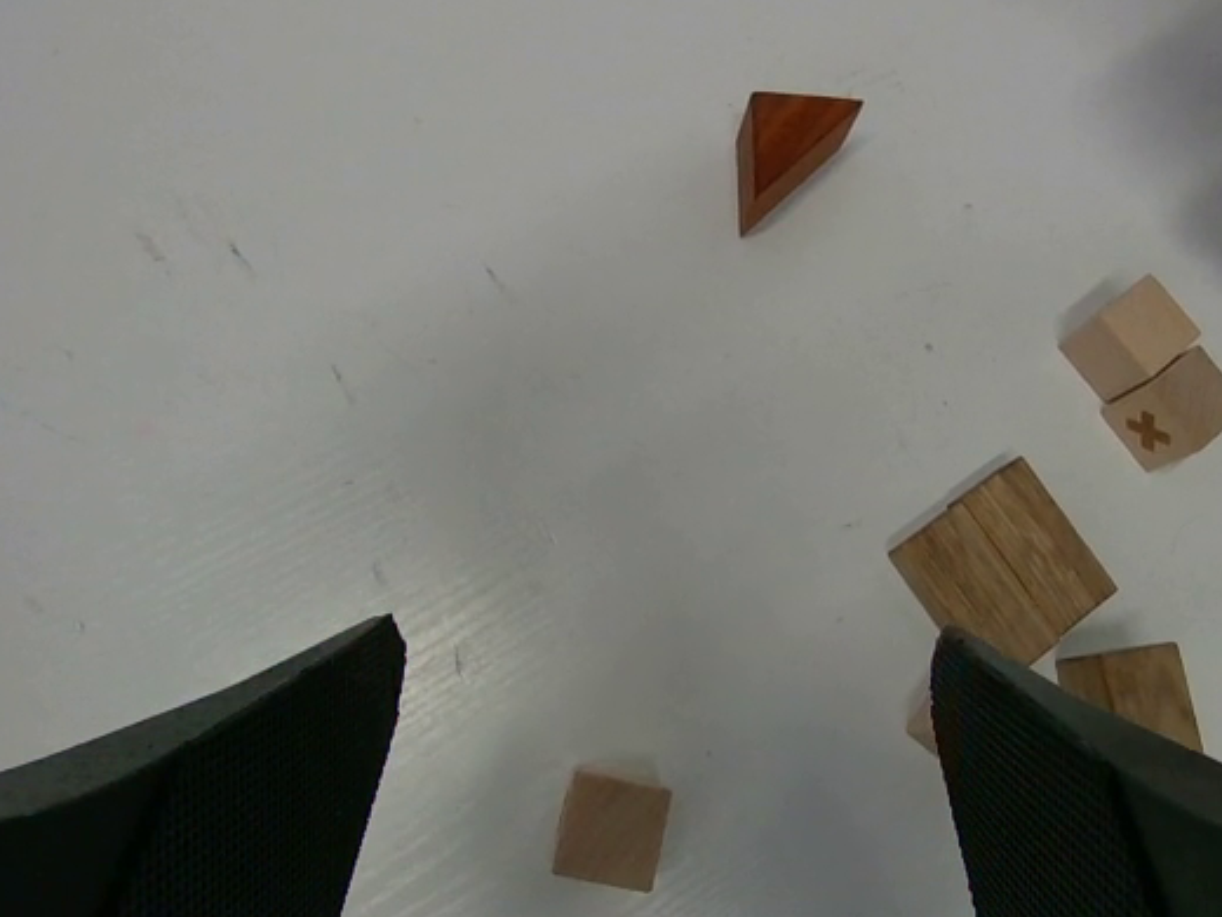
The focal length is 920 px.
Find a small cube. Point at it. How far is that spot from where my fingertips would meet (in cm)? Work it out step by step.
Where the fingertips would meet: at (660, 640), depth ≈ 14.9 cm
Small cube: at (614, 817), depth ≈ 27.1 cm
Forward = object depth − fingertip depth = 27.1 − 14.9 = 12.2 cm
Right of the fingertips ≈ -1.8 cm
Down from the fingertips ≈ 6.7 cm
Distance = √(forward² + right² + down²) = √(12.2² + (-1.8)² + 6.7²) = 14.0 cm
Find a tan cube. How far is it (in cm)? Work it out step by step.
Location: (1166, 419)
Edges: (1155, 379), (1200, 448)
Apparent size = √((1200 − 1155)² + (448 − 379)²) = 82 px
Actual size ≈ 2.9 cm
Depth = focal length × actual size / apparent size = 920 × 2.9 / 82 = 32.5 cm
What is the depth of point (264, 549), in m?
0.296
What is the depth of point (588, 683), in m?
0.304
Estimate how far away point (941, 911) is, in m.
0.309
